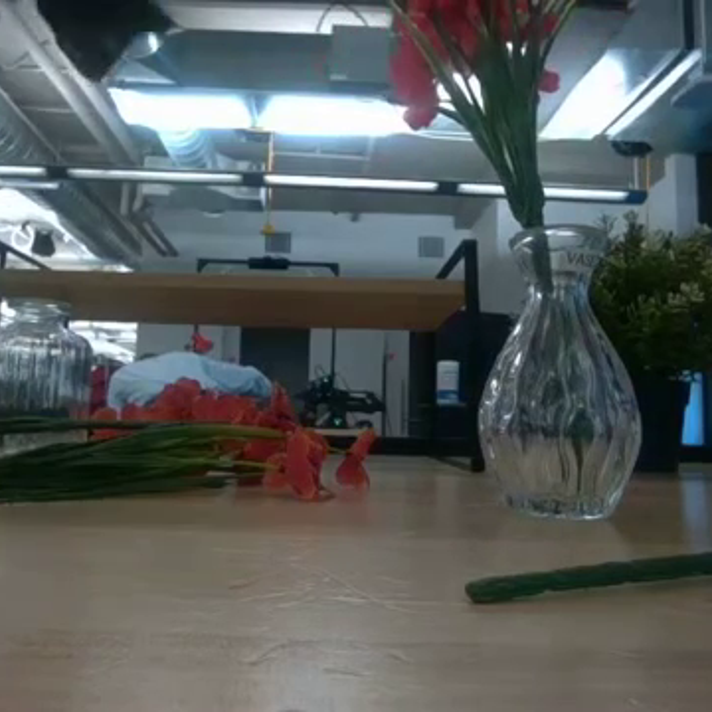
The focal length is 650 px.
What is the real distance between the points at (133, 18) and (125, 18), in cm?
0.5
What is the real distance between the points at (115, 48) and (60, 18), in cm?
6.5
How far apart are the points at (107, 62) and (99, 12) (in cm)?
7.7
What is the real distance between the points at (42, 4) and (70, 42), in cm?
2.3
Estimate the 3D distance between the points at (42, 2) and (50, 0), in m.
0.010
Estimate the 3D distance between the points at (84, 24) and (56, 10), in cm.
1.7
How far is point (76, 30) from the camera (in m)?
0.363
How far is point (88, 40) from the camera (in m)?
0.418
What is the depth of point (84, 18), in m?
0.349
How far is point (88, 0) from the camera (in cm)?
35.1
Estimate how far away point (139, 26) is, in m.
0.341
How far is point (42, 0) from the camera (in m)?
0.369
